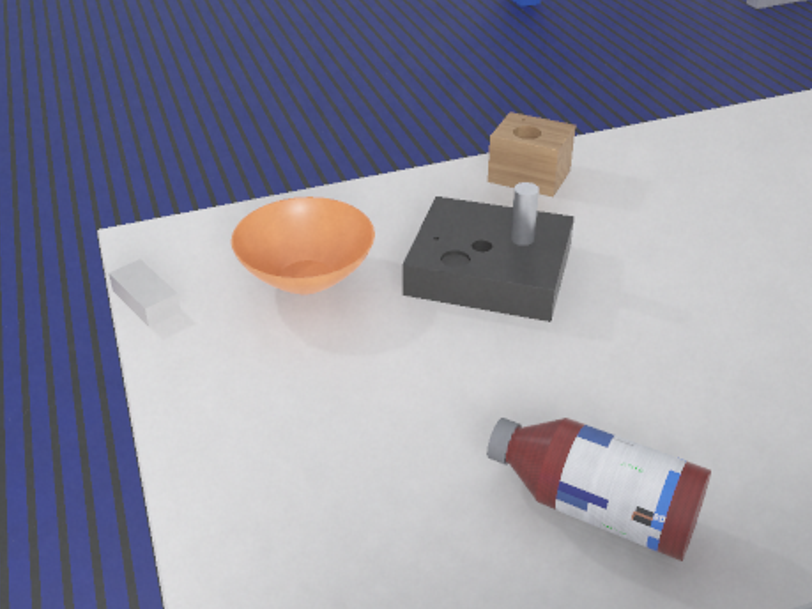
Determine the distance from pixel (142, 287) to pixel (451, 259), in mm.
274 mm
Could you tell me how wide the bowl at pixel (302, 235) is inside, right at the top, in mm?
124 mm
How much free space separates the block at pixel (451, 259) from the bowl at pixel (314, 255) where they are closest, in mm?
31 mm
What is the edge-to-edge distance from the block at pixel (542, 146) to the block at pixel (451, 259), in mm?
81 mm
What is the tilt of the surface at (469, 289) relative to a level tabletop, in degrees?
90°
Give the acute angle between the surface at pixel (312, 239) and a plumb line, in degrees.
46°
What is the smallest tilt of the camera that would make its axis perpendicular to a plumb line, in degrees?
39°
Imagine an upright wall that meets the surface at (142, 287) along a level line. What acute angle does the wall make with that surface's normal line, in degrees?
1°
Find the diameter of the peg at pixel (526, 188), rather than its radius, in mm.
21 mm
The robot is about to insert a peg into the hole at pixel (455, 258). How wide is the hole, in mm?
26 mm
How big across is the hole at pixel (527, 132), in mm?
28 mm
